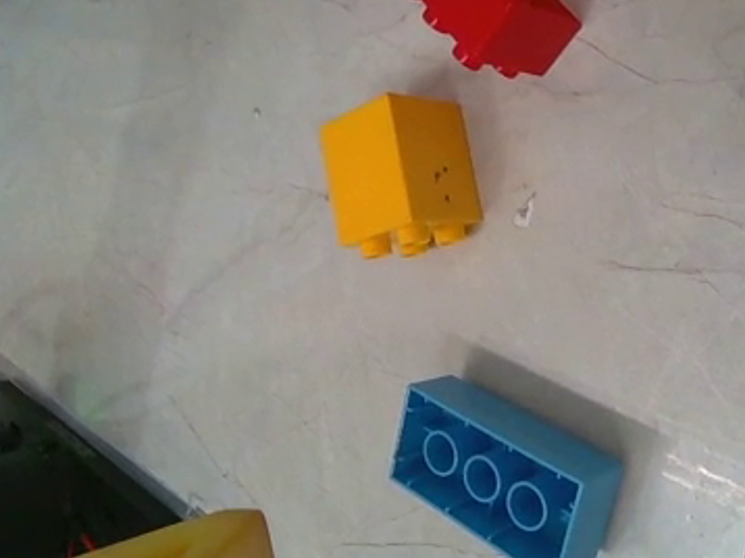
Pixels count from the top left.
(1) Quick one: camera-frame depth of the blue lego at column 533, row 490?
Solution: 8.8 in
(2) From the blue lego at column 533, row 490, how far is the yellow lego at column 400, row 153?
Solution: 4.0 in
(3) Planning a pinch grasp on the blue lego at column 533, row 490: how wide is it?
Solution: 1.4 in
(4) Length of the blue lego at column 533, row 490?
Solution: 2.6 in
